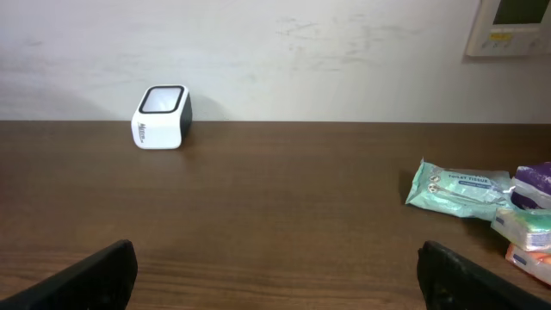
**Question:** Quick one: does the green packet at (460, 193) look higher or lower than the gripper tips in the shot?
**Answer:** Higher

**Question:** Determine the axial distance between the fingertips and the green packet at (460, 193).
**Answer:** 21.9 centimeters

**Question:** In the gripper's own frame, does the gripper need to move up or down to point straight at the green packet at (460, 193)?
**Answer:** Down

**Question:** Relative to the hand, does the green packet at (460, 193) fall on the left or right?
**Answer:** Right

